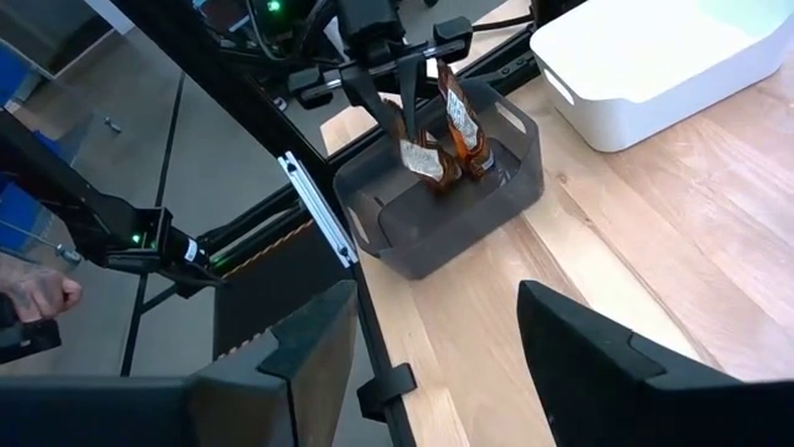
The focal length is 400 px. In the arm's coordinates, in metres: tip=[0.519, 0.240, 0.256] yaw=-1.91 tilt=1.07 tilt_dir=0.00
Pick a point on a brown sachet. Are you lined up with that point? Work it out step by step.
Brown sachet: pixel (475, 155)
Going straight down, the gripper lands at: (597, 427)
Error right in the picture ≈ -0.047 m
Error up in the picture ≈ 0.263 m
Picture right, in the arm's axes = (cos(yaw), sin(yaw)) = (cos(-1.91), sin(-1.91)) = (-0.333, -0.943)
Picture up, in the arm's axes = (-sin(yaw), cos(yaw)) = (0.943, -0.333)
Move = error right × picture right + error up × picture up = -0.047 × (-0.333, -0.943) + 0.263 × (0.943, -0.333) = (0.264, -0.043) m
Goal = tip + move = (0.519, 0.240) + (0.264, -0.043) = (0.783, 0.197) m
Length of the move = √(0.264² + (-0.043)²) = 0.267 m
Lined up (within 0.02 m)? 0.267 ≥ 0.02, so no
